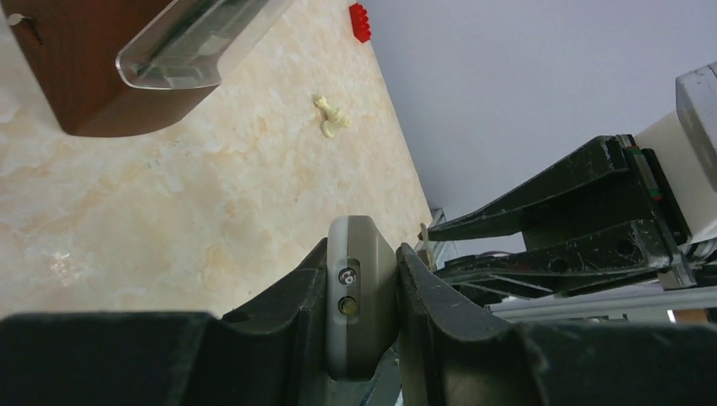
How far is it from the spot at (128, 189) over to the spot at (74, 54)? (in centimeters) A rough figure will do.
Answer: 9cm
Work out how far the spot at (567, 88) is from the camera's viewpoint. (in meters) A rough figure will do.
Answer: 0.69m
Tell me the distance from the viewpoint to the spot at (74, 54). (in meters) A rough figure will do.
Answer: 0.21m
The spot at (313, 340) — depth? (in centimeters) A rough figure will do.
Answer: 8cm
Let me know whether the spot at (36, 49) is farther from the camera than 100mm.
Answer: Yes
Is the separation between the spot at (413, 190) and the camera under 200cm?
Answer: Yes
